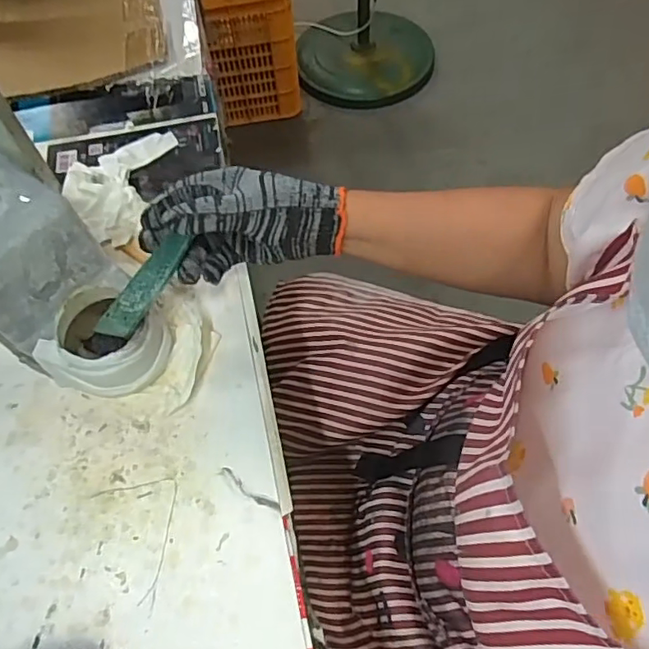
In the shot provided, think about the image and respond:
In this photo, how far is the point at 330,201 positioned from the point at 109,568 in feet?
0.99

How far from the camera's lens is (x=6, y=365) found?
455 millimetres

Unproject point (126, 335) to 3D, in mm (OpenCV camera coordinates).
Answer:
(-151, 8, 415)

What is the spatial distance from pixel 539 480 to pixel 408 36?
6.325 ft

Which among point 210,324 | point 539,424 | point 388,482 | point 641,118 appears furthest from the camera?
point 641,118

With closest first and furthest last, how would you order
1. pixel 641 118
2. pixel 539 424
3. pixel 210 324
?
pixel 539 424, pixel 210 324, pixel 641 118

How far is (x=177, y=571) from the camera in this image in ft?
1.22

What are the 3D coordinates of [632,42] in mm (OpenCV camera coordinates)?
(1076, -985, 1898)

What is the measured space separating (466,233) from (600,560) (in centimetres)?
24.4

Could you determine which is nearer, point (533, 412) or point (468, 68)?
point (533, 412)

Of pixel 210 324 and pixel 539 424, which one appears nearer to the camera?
pixel 539 424

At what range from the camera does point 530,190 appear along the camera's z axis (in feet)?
1.42

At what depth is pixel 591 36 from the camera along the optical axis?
1899mm

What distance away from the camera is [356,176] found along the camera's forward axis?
1.73 meters

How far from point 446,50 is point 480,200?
5.652ft

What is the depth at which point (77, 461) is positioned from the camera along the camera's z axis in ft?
1.36

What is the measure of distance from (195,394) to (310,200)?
0.587ft

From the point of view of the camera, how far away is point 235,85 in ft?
5.46

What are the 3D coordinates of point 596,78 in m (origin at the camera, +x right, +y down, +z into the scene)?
(0.914, -0.826, 1.825)

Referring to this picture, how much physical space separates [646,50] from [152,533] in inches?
86.85

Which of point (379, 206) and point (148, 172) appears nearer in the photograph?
point (379, 206)

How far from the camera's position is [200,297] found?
1.575 feet

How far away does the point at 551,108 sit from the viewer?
1795mm
